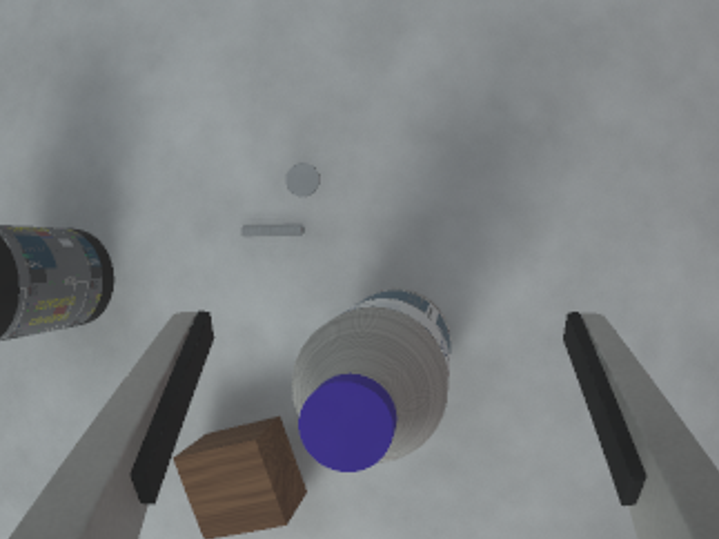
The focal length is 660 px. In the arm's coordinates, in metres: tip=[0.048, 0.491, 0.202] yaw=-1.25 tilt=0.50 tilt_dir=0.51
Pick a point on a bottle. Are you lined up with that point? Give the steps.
Bottle: at (383, 355)
Going straight down, the gripper lands at: (434, 268)
Offset right in the picture ≈ -0.013 m
Offset up in the picture ≈ -0.025 m
Picture right, in the arm's axes = (cos(yaw), sin(yaw)) = (cos(-1.25), sin(-1.25)) = (0.315, -0.949)
Picture up, in the arm's axes = (-sin(yaw), cos(yaw)) = (0.949, 0.315)
Move = offset right × picture right + offset up × picture up = -0.013 × (0.315, -0.949) + (-0.025) × (0.949, 0.315) = (-0.028, 0.004) m
Goal = tip + move = (0.048, 0.491) + (-0.028, 0.004) = (0.020, 0.495) m
Length of the move = √((-0.028)² + 0.004²) = 0.028 m
Lined up (within 0.02 m)? 0.028 ≥ 0.02, so no
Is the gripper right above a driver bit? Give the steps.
Driver bit: at (272, 230)
Going straight down, the gripper lands at: (434, 268)
Offset right in the picture ≈ -0.095 m
Offset up in the picture ≈ 0.021 m
Picture right, in the arm's axes = (cos(yaw), sin(yaw)) = (cos(-1.25), sin(-1.25)) = (0.315, -0.949)
Picture up, in the arm's axes = (-sin(yaw), cos(yaw)) = (0.949, 0.315)
Move = offset right × picture right + offset up × picture up = -0.095 × (0.315, -0.949) + 0.021 × (0.949, 0.315) = (-0.010, 0.097) m
Goal = tip + move = (0.048, 0.491) + (-0.010, 0.097) = (0.038, 0.588) m
Length of the move = √((-0.010)² + 0.097²) = 0.098 m
Lined up (within 0.02 m)? 0.098 ≥ 0.02, so no
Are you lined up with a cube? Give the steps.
Cube: at (241, 479)
Going straight down, the gripper lands at: (434, 268)
Offset right in the picture ≈ -0.101 m
Offset up in the picture ≈ -0.116 m
Picture right, in the arm's axes = (cos(yaw), sin(yaw)) = (cos(-1.25), sin(-1.25)) = (0.315, -0.949)
Picture up, in the arm's axes = (-sin(yaw), cos(yaw)) = (0.949, 0.315)
Move = offset right × picture right + offset up × picture up = -0.101 × (0.315, -0.949) + (-0.116) × (0.949, 0.315) = (-0.142, 0.059) m
Goal = tip + move = (0.048, 0.491) + (-0.142, 0.059) = (-0.094, 0.550) m
Length of the move = √((-0.142)² + 0.059²) = 0.154 m
Lined up (within 0.02 m)? 0.154 ≥ 0.02, so no
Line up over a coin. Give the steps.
Coin: at (303, 179)
Going straight down, the gripper lands at: (434, 268)
Offset right in the picture ≈ -0.078 m
Offset up in the picture ≈ 0.052 m
Picture right, in the arm's axes = (cos(yaw), sin(yaw)) = (cos(-1.25), sin(-1.25)) = (0.315, -0.949)
Picture up, in the arm's axes = (-sin(yaw), cos(yaw)) = (0.949, 0.315)
Move = offset right × picture right + offset up × picture up = -0.078 × (0.315, -0.949) + 0.052 × (0.949, 0.315) = (0.025, 0.090) m
Goal = tip + move = (0.048, 0.491) + (0.025, 0.090) = (0.073, 0.581) m
Length of the move = √(0.025² + 0.090²) = 0.093 m
Lined up before the move (within 0.02 m)? 0.093 ≥ 0.02, so no
